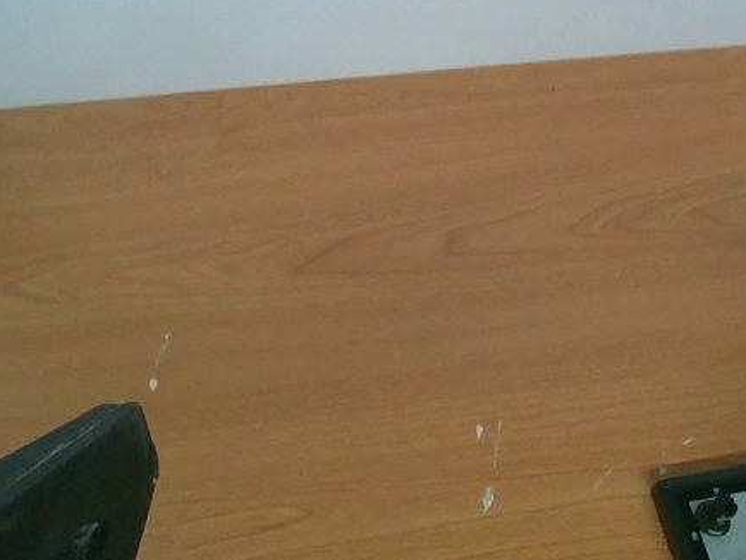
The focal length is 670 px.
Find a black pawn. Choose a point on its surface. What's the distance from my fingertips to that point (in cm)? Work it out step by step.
Where the fingertips would meet: pixel (461, 446), depth ≈ 9.5 cm
Black pawn: pixel (715, 511), depth ≈ 33.9 cm
Forward = object depth - fingertip depth = 33.9 - 9.5 = 24.4 cm
Right of the fingertips ≈ 13.1 cm
Down from the fingertips ≈ 12.2 cm
Straight-line distance = √(forward² + right² + down²) = √(24.4² + 13.1² + 12.2²) = 30.3 cm
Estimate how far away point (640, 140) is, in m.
0.56
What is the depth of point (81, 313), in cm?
45.5
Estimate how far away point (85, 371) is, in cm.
42.6
